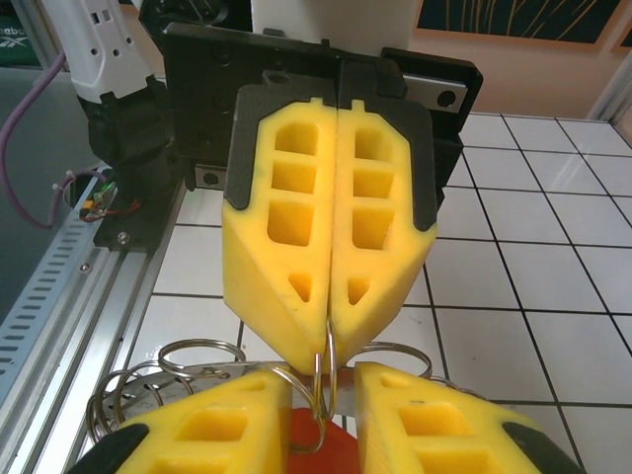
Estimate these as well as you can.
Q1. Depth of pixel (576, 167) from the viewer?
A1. It's 23.8 inches away.

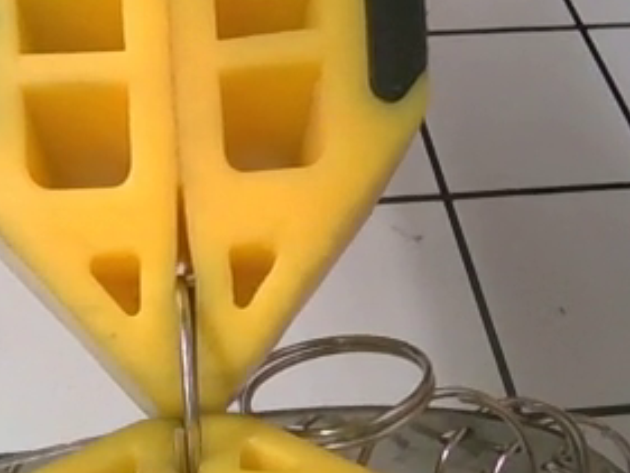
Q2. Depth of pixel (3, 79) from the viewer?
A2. It's 3.2 inches away.

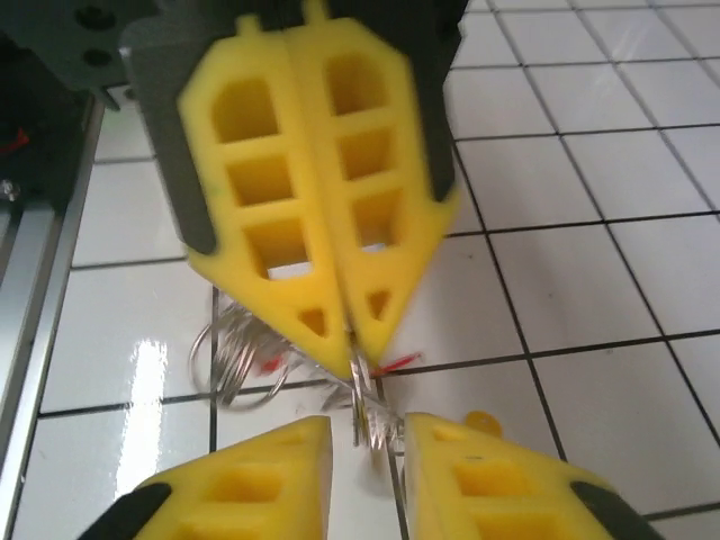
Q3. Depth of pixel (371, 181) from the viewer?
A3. It's 3.1 inches away.

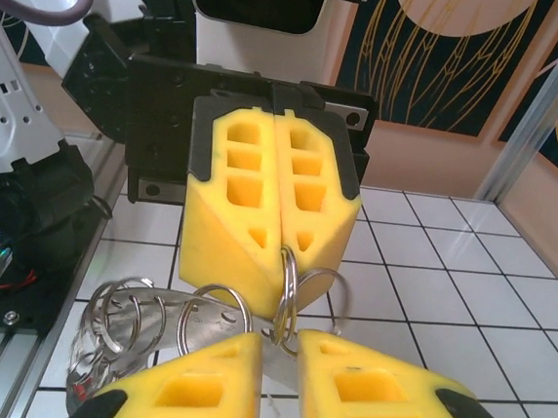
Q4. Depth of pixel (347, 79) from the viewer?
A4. It's 26.3 inches away.

